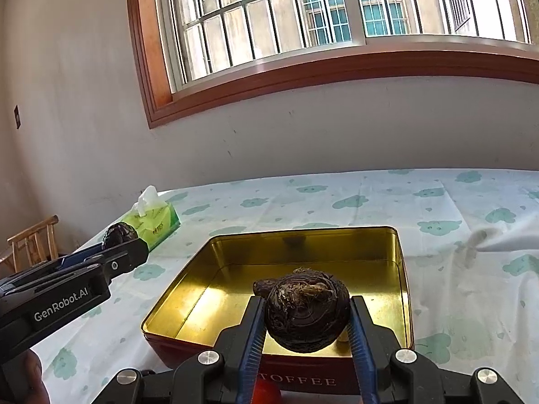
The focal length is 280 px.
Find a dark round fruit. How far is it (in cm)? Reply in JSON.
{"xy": [308, 304], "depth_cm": 10.9}
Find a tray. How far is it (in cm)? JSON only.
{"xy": [205, 300], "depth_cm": 32.2}
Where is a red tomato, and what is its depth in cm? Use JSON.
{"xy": [266, 396], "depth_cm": 17.7}
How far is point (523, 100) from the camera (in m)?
0.497
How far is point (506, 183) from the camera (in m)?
0.467
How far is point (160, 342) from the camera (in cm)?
20.9
